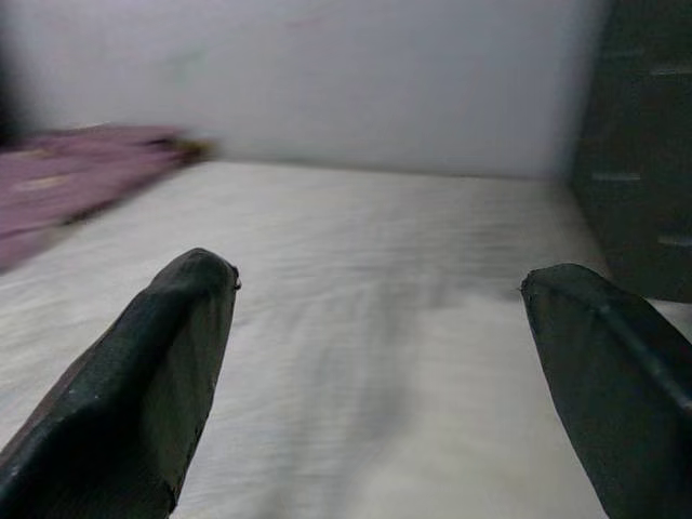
Does the surface at (366, 252) appear closer to the camera than the surface at (537, 336) in this picture? Reply YES or NO.
NO.

Which is nearest the camera out of the surface at (376, 401) and the surface at (648, 328)? Reply in plain English.
The surface at (648, 328) sits closer.

The surface at (438, 284) farther than the surface at (300, 361) by? Reply in plain English.
6.2 inches farther.

What's the length of the vector from the surface at (366, 252) to the surface at (648, 328)? Reply in plain English.
My estimate is 31.7 inches.

what is distance of the surface at (553, 381) to the camera
Reply in plain English.
3.6 inches.

